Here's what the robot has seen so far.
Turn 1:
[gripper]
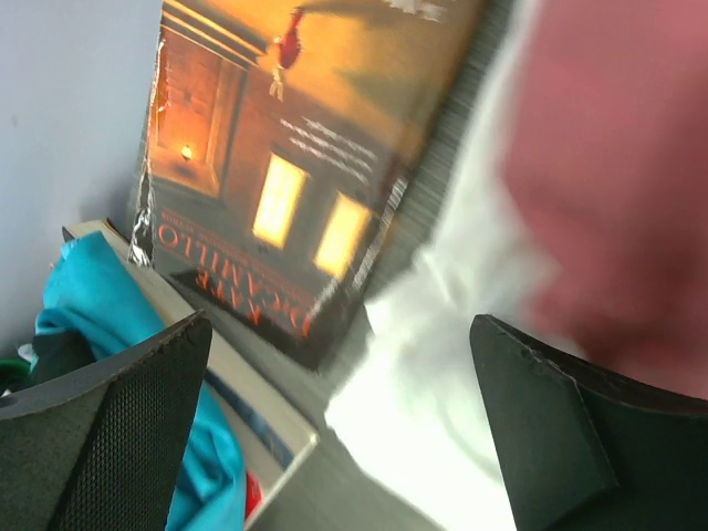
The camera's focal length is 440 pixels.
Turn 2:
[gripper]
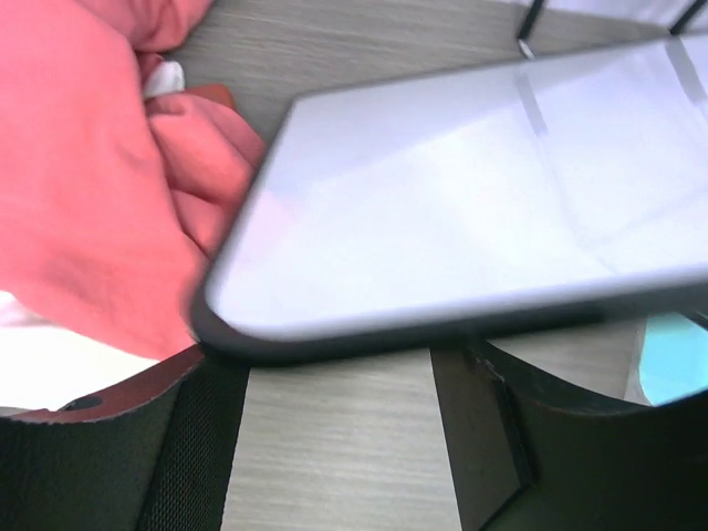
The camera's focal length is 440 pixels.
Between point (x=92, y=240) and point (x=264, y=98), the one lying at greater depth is point (x=264, y=98).
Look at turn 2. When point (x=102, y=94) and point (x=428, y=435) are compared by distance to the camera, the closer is point (x=102, y=94).
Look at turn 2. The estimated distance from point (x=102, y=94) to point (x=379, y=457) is two hundred ninety-eight millimetres.
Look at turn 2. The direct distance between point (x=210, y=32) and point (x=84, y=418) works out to three hundred forty-two millimetres.
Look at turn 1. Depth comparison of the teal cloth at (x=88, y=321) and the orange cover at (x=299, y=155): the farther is the teal cloth.
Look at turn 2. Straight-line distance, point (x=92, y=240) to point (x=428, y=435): two hundred sixty-two millimetres.
